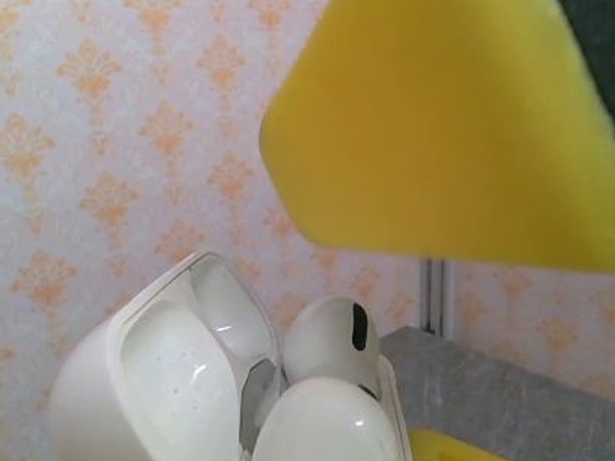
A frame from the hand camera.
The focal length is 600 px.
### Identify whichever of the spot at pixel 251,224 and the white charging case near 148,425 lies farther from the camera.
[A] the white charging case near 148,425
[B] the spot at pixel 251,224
B

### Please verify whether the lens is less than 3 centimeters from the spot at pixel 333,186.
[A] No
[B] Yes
A

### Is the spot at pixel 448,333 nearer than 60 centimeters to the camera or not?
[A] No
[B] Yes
A

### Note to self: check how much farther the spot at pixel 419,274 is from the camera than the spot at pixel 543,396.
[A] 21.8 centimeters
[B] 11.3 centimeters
A

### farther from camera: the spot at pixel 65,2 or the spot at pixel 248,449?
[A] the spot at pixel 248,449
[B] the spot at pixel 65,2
B

